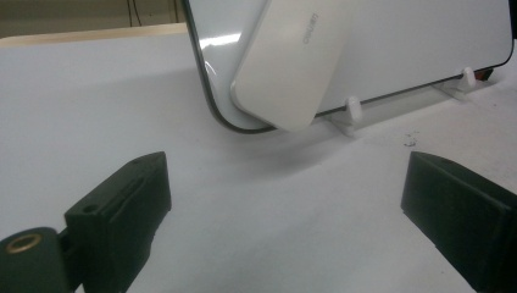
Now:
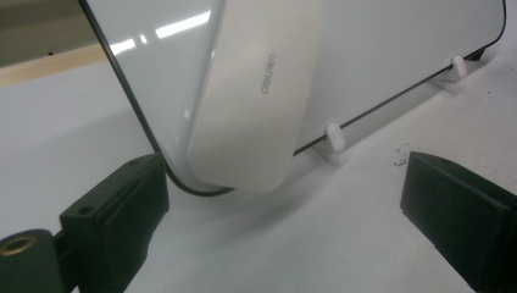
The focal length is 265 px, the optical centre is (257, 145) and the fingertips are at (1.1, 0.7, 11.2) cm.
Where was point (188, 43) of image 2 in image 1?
out of view
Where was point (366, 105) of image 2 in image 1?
[384, 90]
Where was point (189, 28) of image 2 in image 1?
out of view
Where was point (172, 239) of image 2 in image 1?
[200, 170]
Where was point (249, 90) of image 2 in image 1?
[293, 38]
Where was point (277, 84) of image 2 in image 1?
[316, 38]
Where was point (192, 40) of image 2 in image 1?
out of view
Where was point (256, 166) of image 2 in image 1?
[287, 105]
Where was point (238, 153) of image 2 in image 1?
[275, 89]
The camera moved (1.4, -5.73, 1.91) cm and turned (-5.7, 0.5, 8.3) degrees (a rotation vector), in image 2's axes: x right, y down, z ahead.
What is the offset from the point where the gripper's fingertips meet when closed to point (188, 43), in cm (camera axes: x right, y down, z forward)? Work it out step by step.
In image 1: out of view, so can't triangulate
Depth ≈ 15.0 cm
Right of the camera = (x − centre x) × depth / focal length = (188 − 257) × 15.0 / 265 = -3.9 cm
Down from the camera = (y − centre y) × depth / focal length = (43 − 145) × 15.0 / 265 = -5.8 cm
Offset = (right, down, depth) − fingertips = (-3.9, -5.8, 15.0) − (1.1, 0.7, 11.2) = (-5.0, -6.5, 3.8) cm
Between the fingers? no
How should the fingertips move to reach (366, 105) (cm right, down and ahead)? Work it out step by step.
In image 1: (384, 90)
Lens distortion: small
Without the rotation = (384, 90) rotated by (5.7, -0.5, -8.3) degrees = (373, 44)
Shift in y = 44 − 105 = -61 px
Pixels from centre = 44 − 145 = -101 px
Depth = (focal length × move down − pixels from centre × move ahead) / shift = (265 × (-5.73) − (-101) × 1.91) / (-61) = (-1518.45 − (-192.91)) / (-61) = -1325.54 / (-61) = 21.7 cm
Right of the camera = (x − centre x) × depth / focal length = (366 − 257) × 21.7 / 265 = 8.9 cm
Down from the camera = (y − centre y) × depth / focal length = (105 − 145) × 21.7 / 265 = -3.3 cm
Offset = (right, down, depth) − fingertips = (8.9, -3.3, 21.7) − (1.1, 0.7, 11.2) = (7.8, -4.0, 10.5) cm
Between the fingers? no
